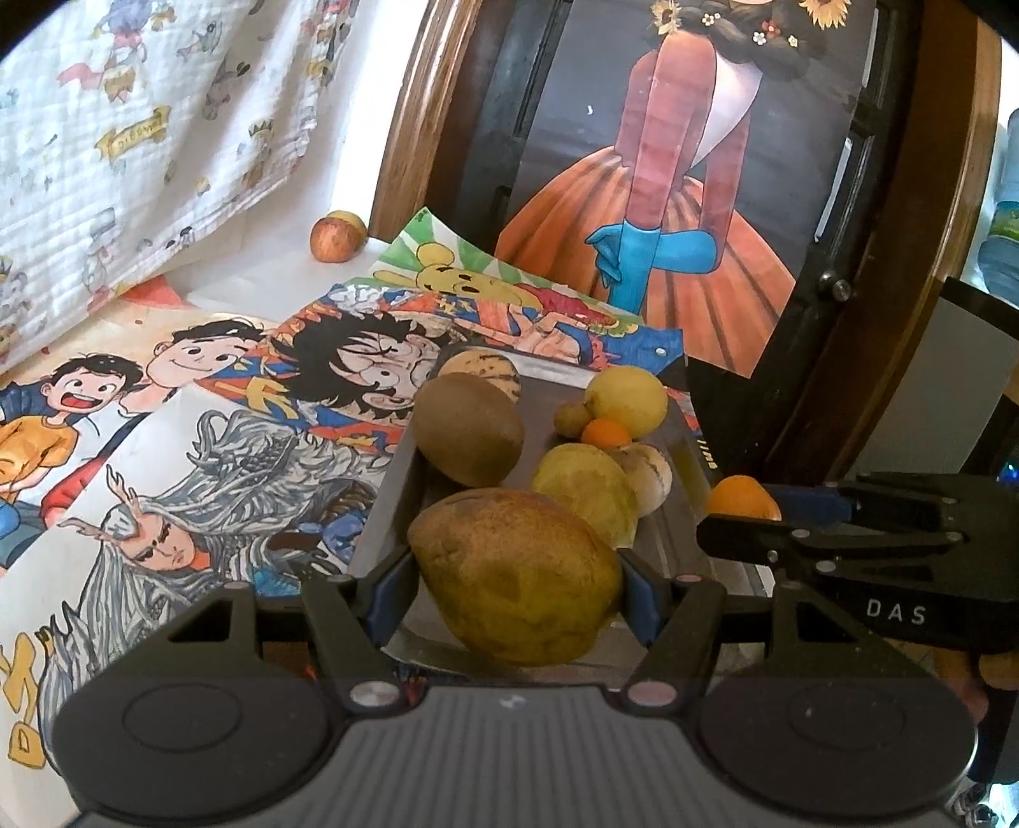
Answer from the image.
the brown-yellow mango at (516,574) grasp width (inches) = 1.9
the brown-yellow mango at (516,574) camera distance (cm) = 11.5
